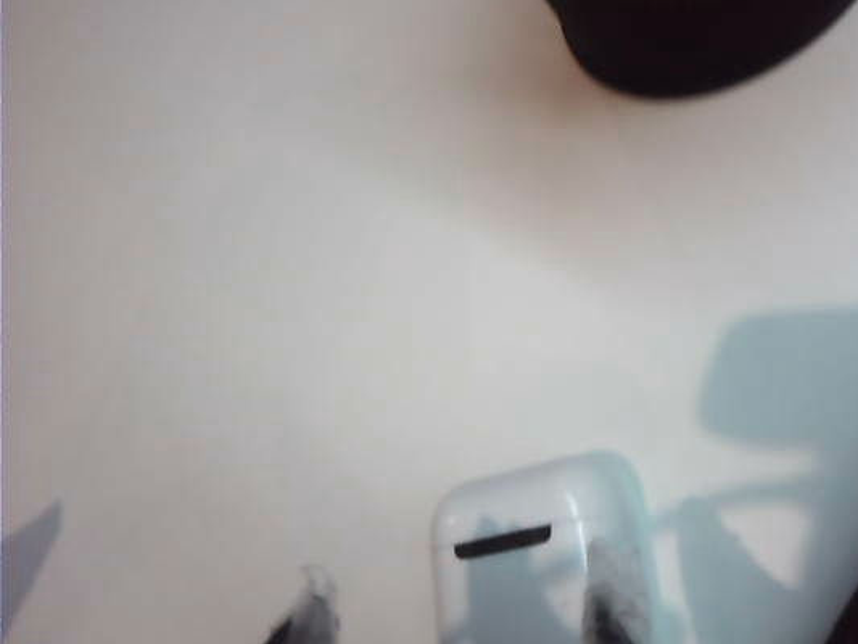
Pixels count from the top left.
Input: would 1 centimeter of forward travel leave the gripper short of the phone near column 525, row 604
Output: Yes.
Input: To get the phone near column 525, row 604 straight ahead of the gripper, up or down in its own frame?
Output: Down.
